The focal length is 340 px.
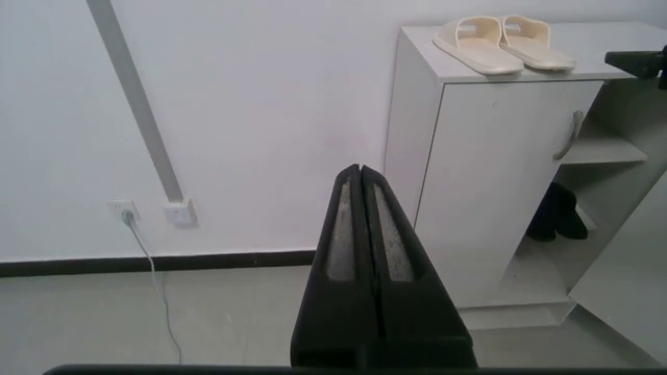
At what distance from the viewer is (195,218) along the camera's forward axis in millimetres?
847

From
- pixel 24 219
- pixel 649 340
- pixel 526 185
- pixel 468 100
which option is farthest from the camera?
pixel 24 219

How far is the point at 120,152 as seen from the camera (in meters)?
0.724

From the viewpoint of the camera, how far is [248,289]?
3.047 feet

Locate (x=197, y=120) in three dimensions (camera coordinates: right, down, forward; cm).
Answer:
(-27.0, -14.9, 69.1)

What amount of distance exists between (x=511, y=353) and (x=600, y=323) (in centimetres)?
28.8

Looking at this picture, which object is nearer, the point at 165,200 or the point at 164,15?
the point at 164,15

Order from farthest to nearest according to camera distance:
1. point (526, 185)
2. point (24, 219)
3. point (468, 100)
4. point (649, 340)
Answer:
point (24, 219)
point (649, 340)
point (526, 185)
point (468, 100)

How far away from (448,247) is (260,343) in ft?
1.708

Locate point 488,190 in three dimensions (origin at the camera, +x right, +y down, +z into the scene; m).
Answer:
(0.256, -0.005, 0.541)

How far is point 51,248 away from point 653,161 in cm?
135.6

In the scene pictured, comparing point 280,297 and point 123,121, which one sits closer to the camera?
point 123,121

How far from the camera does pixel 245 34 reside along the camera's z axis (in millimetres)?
599

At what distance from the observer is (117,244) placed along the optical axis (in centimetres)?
89.3

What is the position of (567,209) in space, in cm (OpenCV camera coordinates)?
(51.0, 3.6, 71.3)

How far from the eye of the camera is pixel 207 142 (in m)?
0.724

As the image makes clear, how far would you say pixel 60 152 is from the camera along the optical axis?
0.715 metres

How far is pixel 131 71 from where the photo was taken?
2.040ft

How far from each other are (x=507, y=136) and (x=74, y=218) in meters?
0.962

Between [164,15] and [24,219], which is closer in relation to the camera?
[164,15]

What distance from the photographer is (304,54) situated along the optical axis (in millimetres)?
627

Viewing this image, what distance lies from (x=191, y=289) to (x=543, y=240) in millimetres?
870

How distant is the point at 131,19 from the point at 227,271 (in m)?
0.653
